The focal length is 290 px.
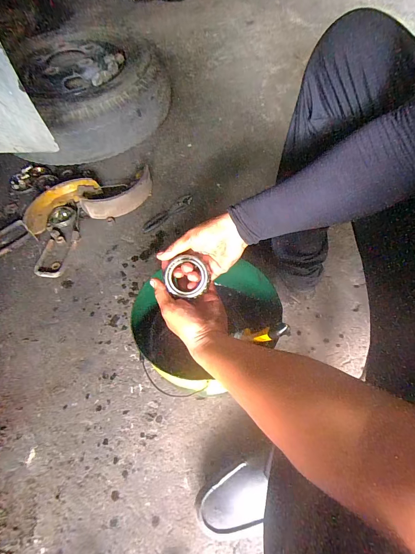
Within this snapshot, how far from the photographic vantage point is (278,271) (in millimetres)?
696

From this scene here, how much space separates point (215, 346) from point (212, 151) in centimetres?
92.9

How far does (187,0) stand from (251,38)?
27.79 inches

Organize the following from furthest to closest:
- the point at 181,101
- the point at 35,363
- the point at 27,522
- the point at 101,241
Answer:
1. the point at 181,101
2. the point at 101,241
3. the point at 35,363
4. the point at 27,522

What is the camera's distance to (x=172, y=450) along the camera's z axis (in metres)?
0.58

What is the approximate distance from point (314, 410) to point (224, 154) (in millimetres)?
1058

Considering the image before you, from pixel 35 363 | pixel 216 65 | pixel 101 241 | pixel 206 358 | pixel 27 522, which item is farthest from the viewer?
pixel 216 65

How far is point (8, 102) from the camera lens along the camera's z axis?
0.50 metres

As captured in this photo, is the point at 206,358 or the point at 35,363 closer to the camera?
the point at 206,358

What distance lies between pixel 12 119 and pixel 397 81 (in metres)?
0.63

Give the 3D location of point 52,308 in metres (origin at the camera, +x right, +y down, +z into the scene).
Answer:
(-0.415, 0.085, 0.769)

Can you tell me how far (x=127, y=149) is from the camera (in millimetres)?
1046

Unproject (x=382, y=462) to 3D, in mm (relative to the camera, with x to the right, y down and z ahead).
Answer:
(110, 116, 181)

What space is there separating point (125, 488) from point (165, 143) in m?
1.05

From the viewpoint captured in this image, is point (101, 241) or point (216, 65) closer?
point (101, 241)

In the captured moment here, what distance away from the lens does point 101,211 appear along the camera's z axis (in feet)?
2.95

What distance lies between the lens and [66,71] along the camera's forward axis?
0.98m

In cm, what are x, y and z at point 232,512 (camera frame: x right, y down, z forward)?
(4.2, 39.8, 48.7)

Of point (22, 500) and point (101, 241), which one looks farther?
point (101, 241)

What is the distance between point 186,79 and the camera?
132.9 centimetres

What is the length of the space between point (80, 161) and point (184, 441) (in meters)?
0.95

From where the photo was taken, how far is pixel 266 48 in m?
1.61

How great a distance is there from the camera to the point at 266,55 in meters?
1.57
